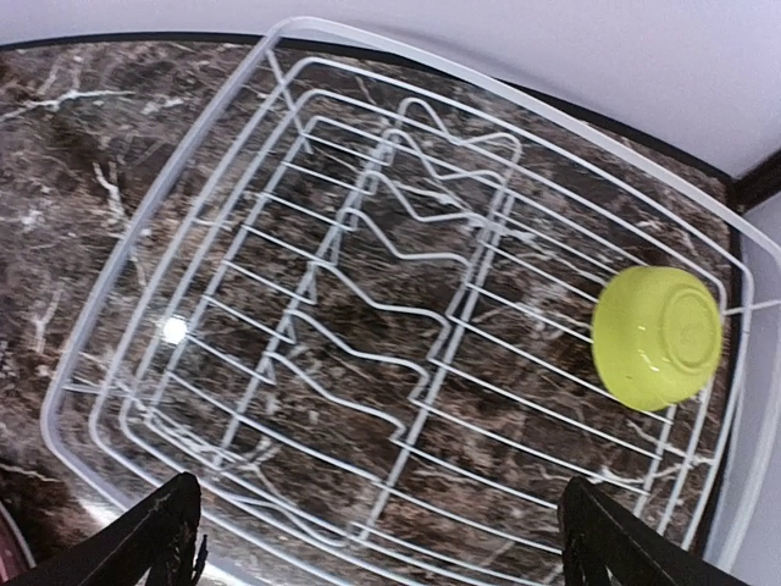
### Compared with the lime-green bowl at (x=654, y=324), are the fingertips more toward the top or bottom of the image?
bottom

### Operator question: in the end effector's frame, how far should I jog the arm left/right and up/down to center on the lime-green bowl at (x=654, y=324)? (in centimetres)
17.8 cm right; 3.0 cm down

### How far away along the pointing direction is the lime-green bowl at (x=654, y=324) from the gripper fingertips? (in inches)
5.5 in

